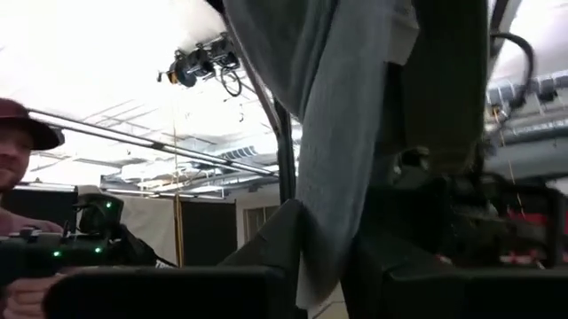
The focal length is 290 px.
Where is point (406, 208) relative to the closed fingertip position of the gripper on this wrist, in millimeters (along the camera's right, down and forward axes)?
(70, 13, 80)

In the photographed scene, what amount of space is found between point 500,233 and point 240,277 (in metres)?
0.211

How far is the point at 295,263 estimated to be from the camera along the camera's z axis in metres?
0.069

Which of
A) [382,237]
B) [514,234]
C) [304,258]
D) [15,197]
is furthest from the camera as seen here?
[15,197]

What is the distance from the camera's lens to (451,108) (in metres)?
0.109

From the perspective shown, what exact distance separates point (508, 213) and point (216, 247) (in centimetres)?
289.6

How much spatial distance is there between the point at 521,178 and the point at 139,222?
15.738 feet

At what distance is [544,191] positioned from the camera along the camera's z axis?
0.179 metres

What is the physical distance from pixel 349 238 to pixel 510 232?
167 millimetres

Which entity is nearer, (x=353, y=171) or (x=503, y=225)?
(x=353, y=171)

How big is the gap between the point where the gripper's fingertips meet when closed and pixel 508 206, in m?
0.161

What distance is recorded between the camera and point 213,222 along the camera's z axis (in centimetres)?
289.0

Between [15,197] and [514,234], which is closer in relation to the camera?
[514,234]

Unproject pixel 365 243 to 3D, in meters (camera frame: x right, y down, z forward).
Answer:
(0.020, 0.020, 0.070)

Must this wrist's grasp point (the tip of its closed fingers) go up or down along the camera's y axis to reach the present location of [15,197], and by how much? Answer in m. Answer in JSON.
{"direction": "down", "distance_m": 0.170}

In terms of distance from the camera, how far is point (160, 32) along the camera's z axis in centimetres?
231.3

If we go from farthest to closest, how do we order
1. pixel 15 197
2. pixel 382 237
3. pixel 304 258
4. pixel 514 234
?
pixel 15 197 → pixel 514 234 → pixel 304 258 → pixel 382 237

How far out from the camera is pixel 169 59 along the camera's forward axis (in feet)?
8.657

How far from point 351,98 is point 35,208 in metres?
2.005

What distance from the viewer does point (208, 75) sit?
2.724 metres

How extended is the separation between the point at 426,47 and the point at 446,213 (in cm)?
13.2

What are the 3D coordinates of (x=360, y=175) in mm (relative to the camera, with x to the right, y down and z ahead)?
(21, 4, 80)

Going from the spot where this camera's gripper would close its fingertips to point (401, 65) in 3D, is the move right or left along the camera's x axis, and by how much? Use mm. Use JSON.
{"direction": "right", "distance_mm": 31}

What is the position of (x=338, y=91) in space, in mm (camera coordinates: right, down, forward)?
(15, -20, 83)

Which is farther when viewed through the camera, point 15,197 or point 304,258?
point 15,197

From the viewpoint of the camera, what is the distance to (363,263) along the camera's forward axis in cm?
6.9

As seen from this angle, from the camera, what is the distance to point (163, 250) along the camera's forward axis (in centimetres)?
230.0
